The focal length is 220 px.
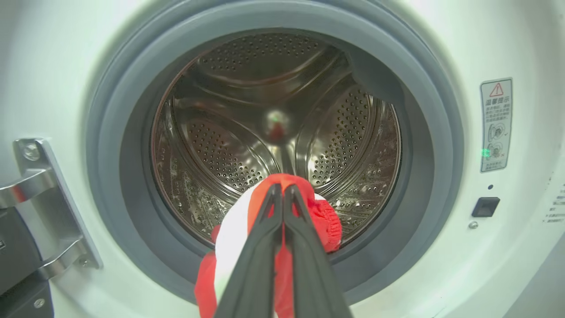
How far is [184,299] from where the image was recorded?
0.921ft

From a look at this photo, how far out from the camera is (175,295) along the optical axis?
279mm

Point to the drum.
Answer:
[273, 79]

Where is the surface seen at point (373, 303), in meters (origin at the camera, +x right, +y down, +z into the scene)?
(0.118, 0.175, 0.272)

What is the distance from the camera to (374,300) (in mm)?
271

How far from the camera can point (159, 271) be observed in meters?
0.27

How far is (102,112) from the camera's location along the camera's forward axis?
18.6 centimetres

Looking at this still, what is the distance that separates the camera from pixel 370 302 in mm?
273

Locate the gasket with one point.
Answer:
[110, 155]

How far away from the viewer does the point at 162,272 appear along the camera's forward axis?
26.9 centimetres

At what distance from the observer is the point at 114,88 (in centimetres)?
18.0
